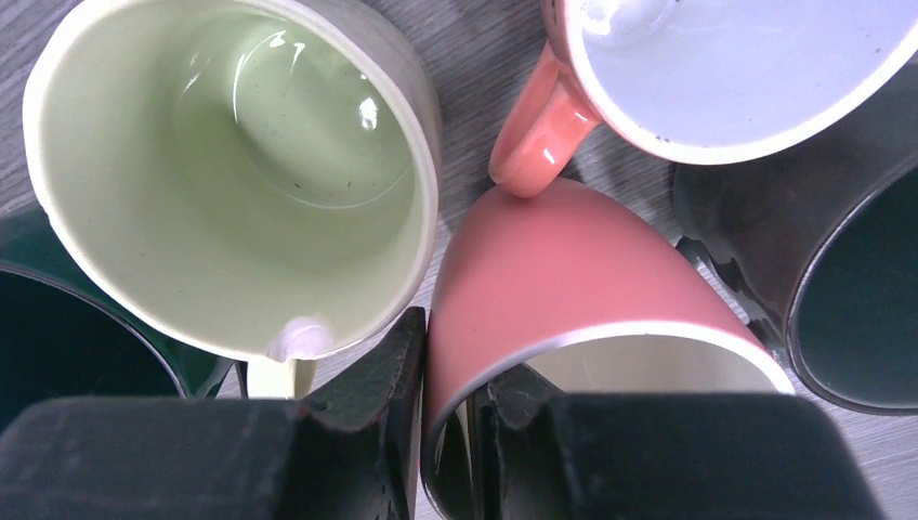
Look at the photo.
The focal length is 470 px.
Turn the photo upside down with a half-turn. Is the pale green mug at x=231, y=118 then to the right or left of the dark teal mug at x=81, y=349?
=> left
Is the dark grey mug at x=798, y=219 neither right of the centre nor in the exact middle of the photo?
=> no
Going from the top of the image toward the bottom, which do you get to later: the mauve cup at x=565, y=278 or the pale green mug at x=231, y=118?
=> the mauve cup
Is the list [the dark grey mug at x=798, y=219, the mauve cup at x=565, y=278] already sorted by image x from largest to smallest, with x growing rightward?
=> yes
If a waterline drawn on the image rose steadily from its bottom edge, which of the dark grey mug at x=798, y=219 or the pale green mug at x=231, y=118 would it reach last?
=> the pale green mug
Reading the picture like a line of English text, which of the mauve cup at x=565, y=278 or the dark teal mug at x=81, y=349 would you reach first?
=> the dark teal mug
